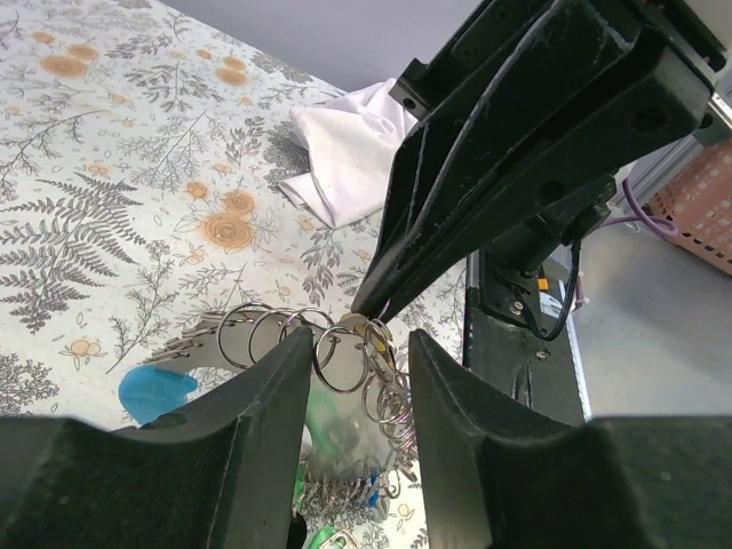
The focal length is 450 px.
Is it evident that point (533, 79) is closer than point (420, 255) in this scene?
Yes

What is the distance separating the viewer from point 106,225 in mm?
342

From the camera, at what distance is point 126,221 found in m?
0.353

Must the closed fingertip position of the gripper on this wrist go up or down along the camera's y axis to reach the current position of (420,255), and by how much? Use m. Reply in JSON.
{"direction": "up", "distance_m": 0.027}

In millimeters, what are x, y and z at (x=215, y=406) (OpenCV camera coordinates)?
(-29, 24, 84)

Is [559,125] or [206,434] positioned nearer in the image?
[206,434]

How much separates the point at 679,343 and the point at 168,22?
30.77 inches

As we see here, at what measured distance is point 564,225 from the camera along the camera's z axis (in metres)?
0.417

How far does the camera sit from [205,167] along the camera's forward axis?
1.411 feet

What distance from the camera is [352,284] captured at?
0.404 meters

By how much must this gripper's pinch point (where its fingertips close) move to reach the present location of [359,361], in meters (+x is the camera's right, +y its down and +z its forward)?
(0.000, 0.012, 0.019)

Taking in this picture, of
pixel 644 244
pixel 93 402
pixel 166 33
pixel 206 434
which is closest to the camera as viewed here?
pixel 206 434

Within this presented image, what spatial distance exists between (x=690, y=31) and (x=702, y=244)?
2.502 feet

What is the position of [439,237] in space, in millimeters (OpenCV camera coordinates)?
(24, -15, 151)

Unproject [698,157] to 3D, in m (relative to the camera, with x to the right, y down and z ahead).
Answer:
(0.517, -0.193, 0.690)

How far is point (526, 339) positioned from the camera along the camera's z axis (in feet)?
1.442

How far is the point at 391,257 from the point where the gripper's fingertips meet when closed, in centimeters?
3.1

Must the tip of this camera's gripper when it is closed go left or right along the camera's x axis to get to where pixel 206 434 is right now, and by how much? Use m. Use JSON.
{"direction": "left", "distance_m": 0.019}

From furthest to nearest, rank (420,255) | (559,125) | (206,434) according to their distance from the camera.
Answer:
1. (420,255)
2. (559,125)
3. (206,434)

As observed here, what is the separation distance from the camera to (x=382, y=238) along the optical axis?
0.181 metres

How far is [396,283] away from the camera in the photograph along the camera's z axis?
0.522ft

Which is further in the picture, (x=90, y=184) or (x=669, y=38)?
(x=90, y=184)

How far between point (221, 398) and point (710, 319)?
740mm

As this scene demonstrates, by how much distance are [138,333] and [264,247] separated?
13.1 centimetres

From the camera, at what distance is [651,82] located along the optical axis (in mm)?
108

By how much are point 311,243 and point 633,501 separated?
1.300 feet

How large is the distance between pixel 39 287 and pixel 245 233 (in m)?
0.156
